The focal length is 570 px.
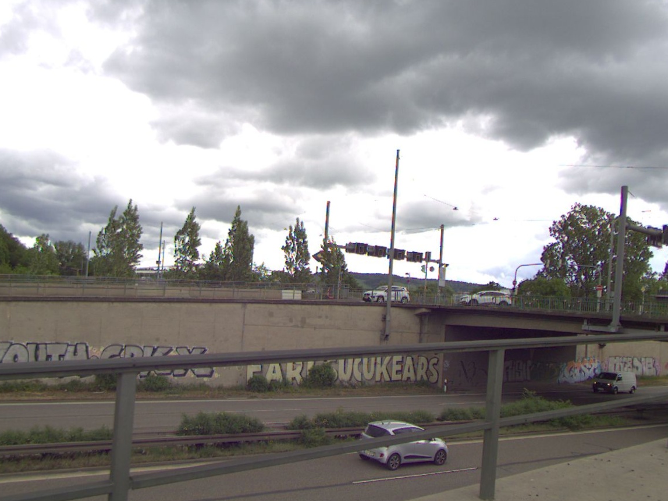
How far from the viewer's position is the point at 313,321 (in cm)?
4214

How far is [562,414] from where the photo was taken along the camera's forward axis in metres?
33.5

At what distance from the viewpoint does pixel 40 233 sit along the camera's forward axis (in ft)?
132

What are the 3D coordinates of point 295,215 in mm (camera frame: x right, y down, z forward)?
(-3858, -3258, 55942)

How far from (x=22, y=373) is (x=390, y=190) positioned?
2975cm

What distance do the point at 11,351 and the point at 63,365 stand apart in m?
2.91

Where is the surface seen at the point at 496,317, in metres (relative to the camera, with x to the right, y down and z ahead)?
(12.42, 5.04, 46.35)

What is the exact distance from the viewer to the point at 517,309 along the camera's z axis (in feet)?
147

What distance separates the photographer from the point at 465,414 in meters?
29.1

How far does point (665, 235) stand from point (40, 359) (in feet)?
133

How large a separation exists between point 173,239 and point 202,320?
13.0m

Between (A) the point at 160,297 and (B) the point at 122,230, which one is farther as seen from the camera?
(B) the point at 122,230

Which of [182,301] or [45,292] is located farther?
[182,301]

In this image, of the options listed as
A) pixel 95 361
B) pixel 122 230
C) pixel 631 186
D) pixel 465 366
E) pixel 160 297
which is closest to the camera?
pixel 95 361

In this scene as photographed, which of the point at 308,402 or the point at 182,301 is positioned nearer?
the point at 308,402

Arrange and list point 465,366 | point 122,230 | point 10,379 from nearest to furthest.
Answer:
point 10,379
point 122,230
point 465,366

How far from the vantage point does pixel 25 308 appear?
29.5 m

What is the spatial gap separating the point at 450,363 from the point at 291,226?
18.8 m

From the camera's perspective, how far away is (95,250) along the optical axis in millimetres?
48925

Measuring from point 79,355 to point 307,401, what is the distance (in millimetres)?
13574

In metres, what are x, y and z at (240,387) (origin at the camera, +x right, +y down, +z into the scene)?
(-6.05, 8.45, 35.98)

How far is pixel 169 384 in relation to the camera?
33669 mm

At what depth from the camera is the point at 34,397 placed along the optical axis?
87.6 ft
